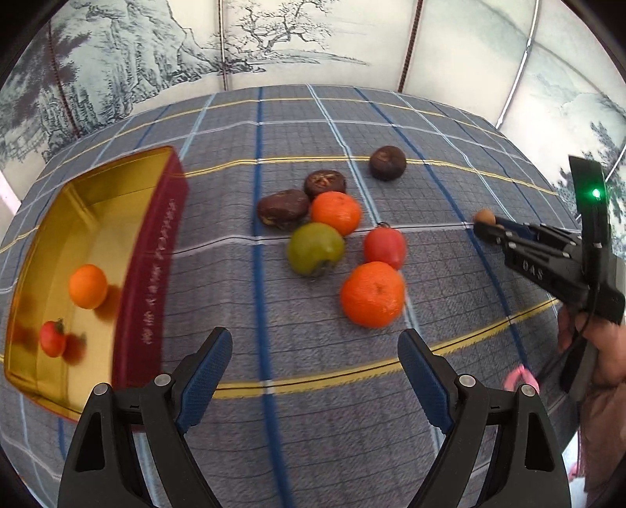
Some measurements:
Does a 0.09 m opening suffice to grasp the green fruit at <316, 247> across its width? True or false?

true

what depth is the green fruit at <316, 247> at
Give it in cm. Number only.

14.8

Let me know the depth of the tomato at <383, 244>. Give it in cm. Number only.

15.8

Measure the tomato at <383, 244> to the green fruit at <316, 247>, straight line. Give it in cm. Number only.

4.7

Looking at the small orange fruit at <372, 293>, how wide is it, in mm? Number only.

38

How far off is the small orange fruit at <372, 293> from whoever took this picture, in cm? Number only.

13.2

